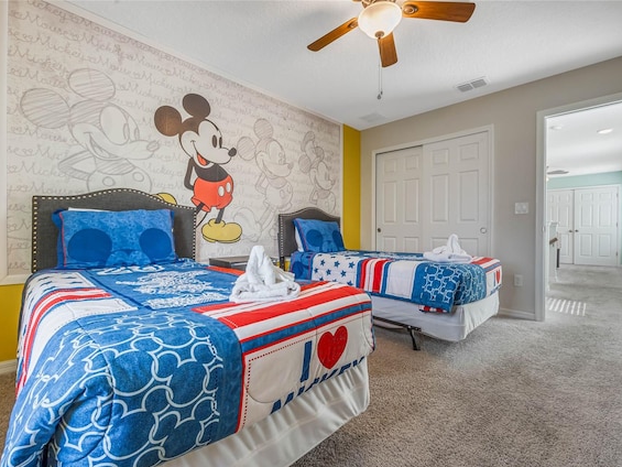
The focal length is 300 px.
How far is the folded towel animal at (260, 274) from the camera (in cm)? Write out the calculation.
Edges: (231, 290), (300, 290)
Physical size ≈ 29.9 cm
Apparent size = 300 - 231 = 69 px
Distance from the camera = focal length · physical size / apparent size = 300 · 29.9 / 69 = 130.0 cm
